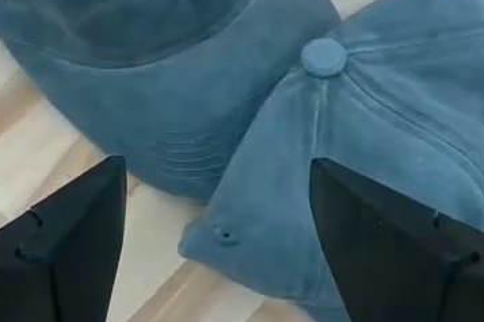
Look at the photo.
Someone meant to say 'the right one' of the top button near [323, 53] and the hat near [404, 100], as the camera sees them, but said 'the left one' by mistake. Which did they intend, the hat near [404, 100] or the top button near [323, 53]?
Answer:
the hat
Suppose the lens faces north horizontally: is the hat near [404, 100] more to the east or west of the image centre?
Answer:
east
